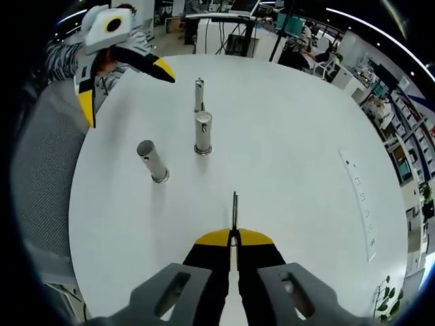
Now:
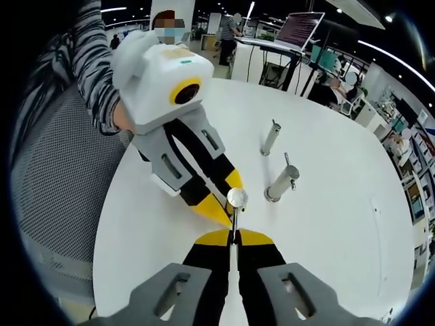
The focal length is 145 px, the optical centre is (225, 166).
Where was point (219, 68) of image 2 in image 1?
[185, 47]
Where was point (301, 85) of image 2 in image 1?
[268, 52]
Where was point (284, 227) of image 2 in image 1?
[218, 179]
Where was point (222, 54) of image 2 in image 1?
[187, 34]
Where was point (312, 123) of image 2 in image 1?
[264, 80]
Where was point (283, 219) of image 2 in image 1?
[216, 171]
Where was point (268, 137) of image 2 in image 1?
[197, 95]
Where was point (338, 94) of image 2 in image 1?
[309, 58]
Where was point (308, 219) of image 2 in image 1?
[249, 170]
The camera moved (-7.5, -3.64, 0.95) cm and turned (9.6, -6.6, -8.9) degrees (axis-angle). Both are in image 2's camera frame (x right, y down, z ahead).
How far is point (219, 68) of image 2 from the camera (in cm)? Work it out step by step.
Same point in image 1: (185, 47)
Lens distortion: too large to triangulate
Depth ≈ 264.4 cm
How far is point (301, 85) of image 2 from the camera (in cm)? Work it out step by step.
Same point in image 1: (268, 52)
Lens distortion: too large to triangulate
Depth ≈ 158.8 cm
